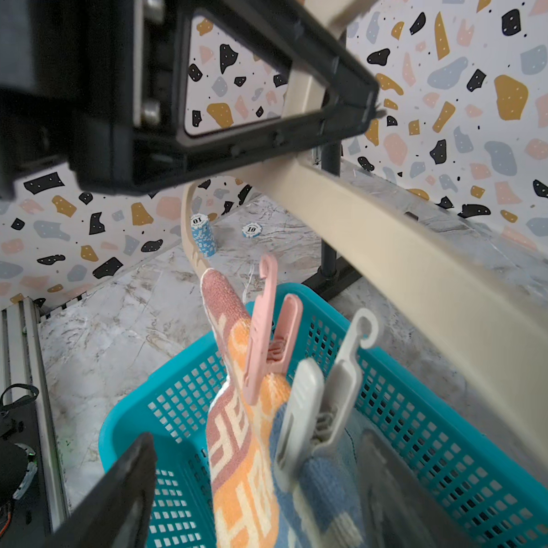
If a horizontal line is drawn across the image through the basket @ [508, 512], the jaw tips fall above it.
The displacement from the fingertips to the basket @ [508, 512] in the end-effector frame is 19.4 cm right, 17.4 cm down and 7.4 cm forward.
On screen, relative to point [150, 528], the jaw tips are higher.
